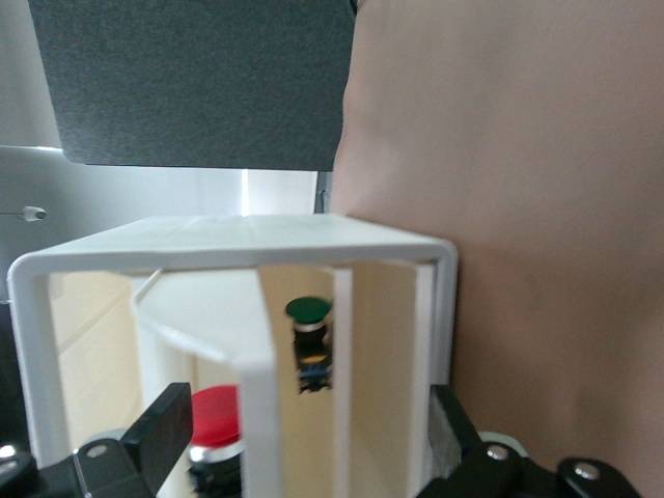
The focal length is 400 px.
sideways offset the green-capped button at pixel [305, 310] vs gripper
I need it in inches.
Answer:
left by 0.6
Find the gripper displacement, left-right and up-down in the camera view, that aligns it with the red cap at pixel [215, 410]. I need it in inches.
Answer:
left by 1.7, down by 0.4
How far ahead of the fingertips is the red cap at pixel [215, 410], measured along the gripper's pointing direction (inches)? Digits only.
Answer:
0.7
